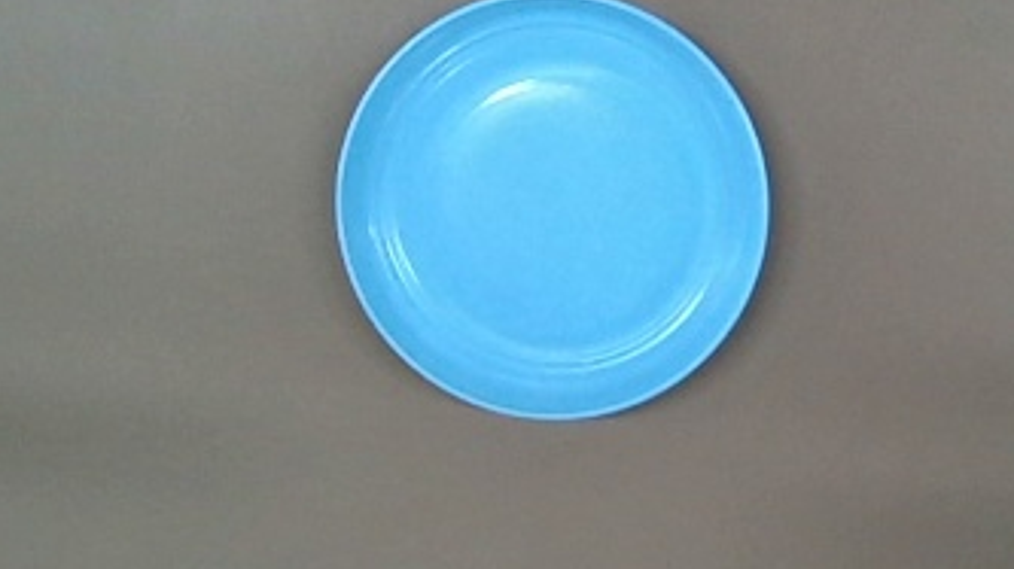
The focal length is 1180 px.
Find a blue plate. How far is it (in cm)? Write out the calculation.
Location: (549, 181)
Edge pixels: (339, 205), (768, 205)
Size in pixels = 768 - 339 = 429 px
Actual size ≈ 19.9 cm
Distance from the camera = focal length × actual size / size in pixels = 1180 × 19.9 / 429 = 54.7 cm
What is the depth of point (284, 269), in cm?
57.0
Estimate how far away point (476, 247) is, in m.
0.562
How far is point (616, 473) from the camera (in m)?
0.582
